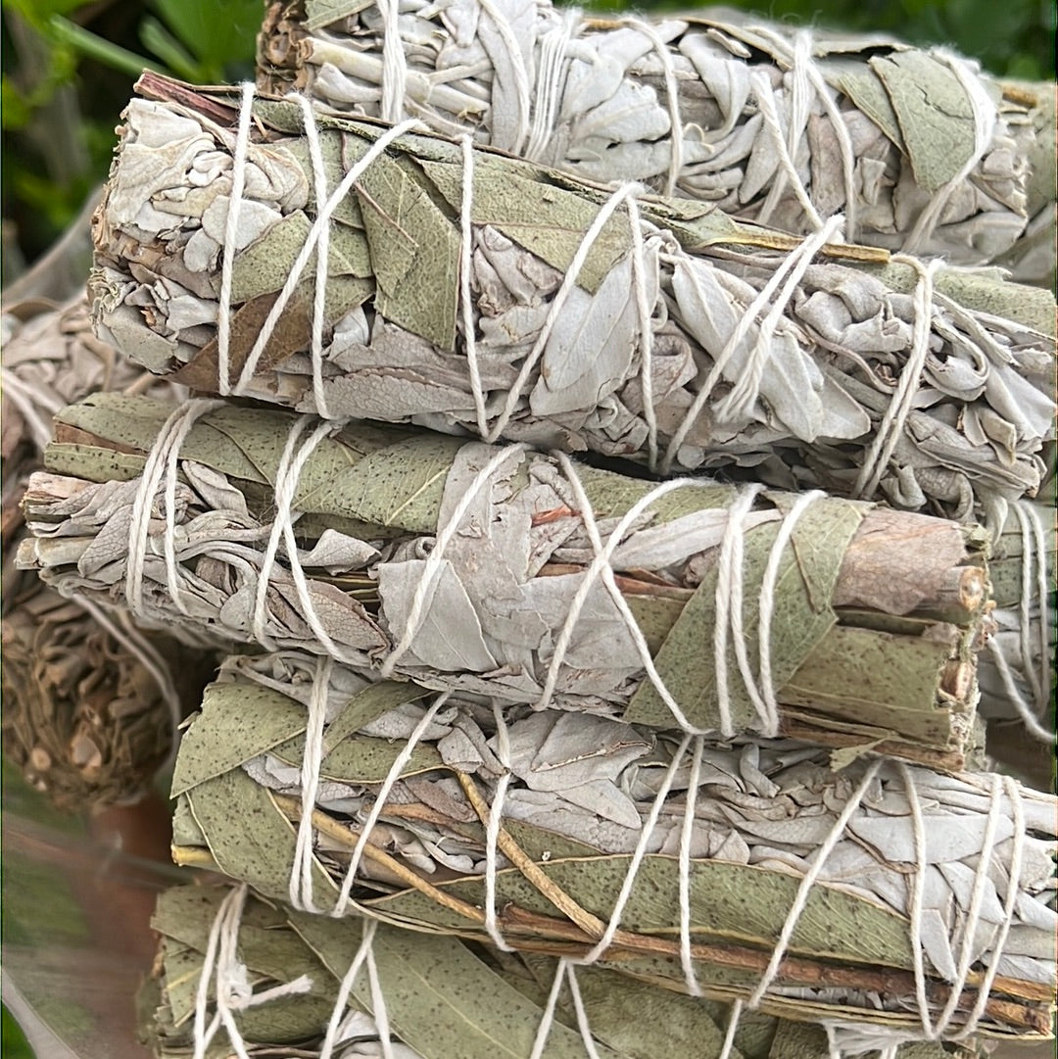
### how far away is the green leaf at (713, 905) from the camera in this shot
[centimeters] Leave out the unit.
17.0

